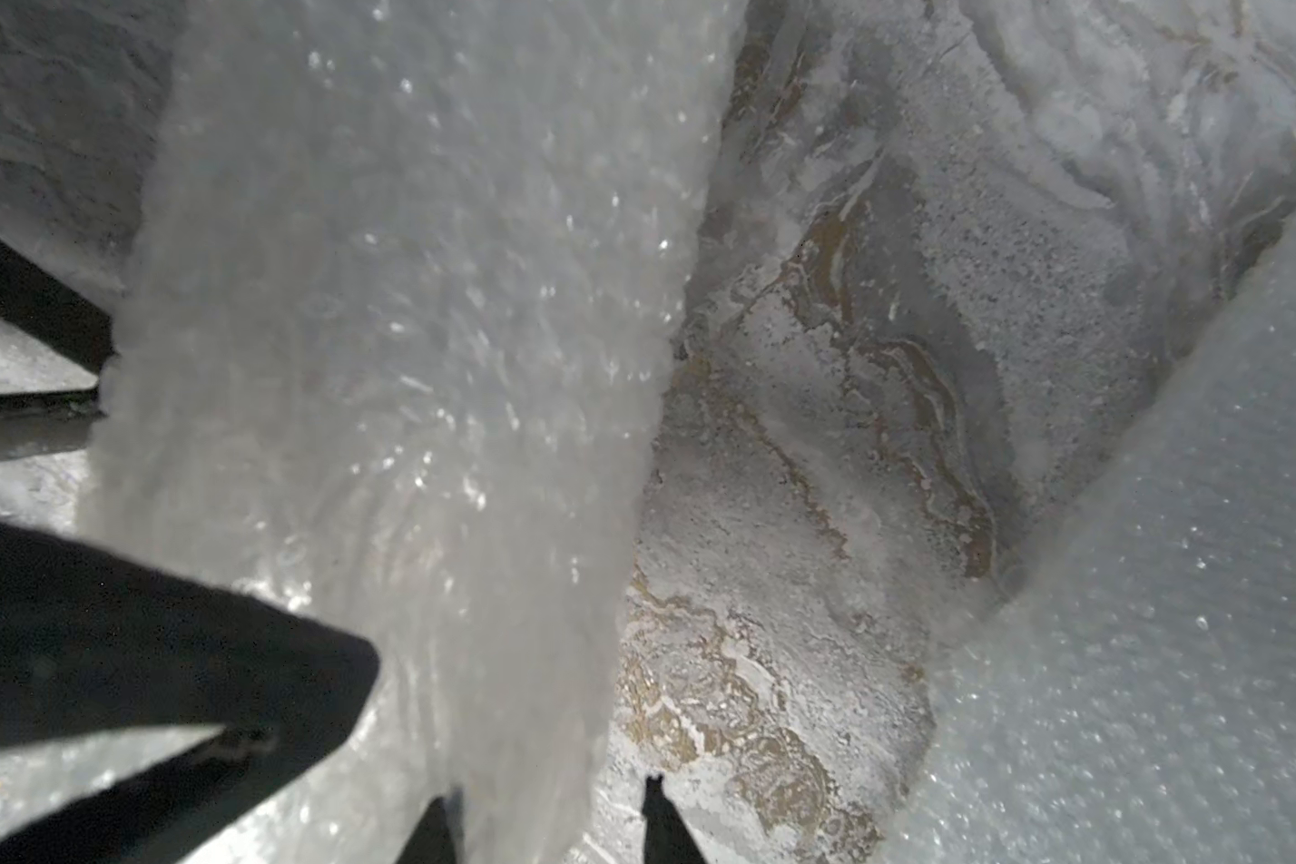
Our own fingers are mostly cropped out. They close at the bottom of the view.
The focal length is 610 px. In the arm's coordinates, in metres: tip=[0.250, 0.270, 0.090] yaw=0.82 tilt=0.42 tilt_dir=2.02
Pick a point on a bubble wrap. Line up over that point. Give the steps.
Bubble wrap: pixel (1169, 851)
Spot straight below the gripper: (519, 657)
Error right in the image ≈ 0.231 m
Error up in the image ≈ -0.075 m
Image right, in the arm's axes = (cos(yaw), sin(yaw)) = (cos(0.82), sin(0.82)) = (0.682, 0.731)
Image up, in the arm's axes = (-sin(yaw), cos(yaw)) = (-0.731, 0.682)
Move = error right × image right + error up × image up = 0.231 × (0.682, 0.731) + (-0.075) × (-0.731, 0.682) = (0.212, 0.118) m
New position = tip + move = (0.250, 0.270) + (0.212, 0.118) = (0.462, 0.388) m
Distance to move = √(0.212² + 0.118²) = 0.243 m
Lined up before moving (within 0.02 m)? 0.243 ≥ 0.02, so no
